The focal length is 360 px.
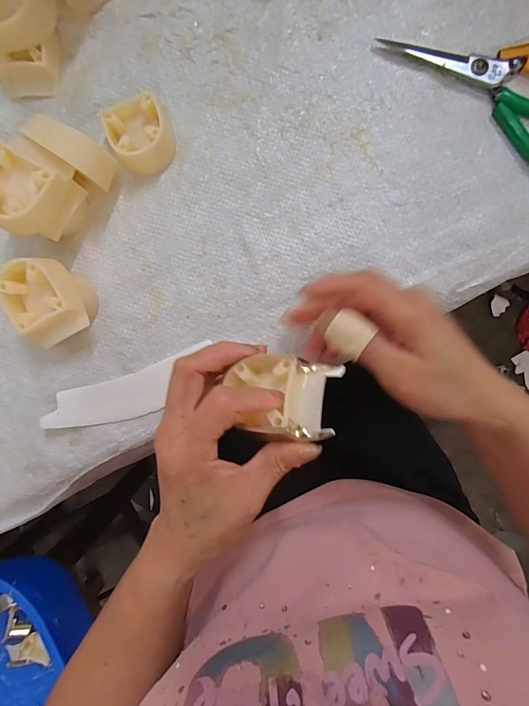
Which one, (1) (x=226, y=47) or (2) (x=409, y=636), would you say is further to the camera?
(1) (x=226, y=47)

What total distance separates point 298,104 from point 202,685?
38.1 centimetres

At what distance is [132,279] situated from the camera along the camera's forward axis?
0.948ft

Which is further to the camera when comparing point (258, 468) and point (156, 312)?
point (156, 312)

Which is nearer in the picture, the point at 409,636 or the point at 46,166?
the point at 409,636

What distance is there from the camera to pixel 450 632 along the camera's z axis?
181 mm

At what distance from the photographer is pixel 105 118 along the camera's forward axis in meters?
0.271

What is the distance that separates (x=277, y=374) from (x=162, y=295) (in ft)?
0.429

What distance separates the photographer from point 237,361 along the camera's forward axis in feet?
0.718

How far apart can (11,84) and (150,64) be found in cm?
11.6

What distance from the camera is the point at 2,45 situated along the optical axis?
10.86 inches

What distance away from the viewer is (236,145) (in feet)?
0.923

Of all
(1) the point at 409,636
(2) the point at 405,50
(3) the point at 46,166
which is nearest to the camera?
(1) the point at 409,636

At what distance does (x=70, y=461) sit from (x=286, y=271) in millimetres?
230

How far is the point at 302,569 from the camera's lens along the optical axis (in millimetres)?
245

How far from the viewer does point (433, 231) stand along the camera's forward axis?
0.268m

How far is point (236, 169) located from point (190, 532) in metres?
0.258

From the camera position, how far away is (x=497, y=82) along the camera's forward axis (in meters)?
0.256

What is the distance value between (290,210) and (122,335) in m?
0.166

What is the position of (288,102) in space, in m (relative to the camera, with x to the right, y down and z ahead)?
(0.019, -0.195, 0.278)

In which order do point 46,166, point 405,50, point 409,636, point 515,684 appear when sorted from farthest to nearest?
point 405,50 → point 46,166 → point 409,636 → point 515,684

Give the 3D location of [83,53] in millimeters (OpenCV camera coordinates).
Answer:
(-149, -246, 294)

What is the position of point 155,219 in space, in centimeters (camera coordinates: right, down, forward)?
(-8.7, -10.7, 28.6)
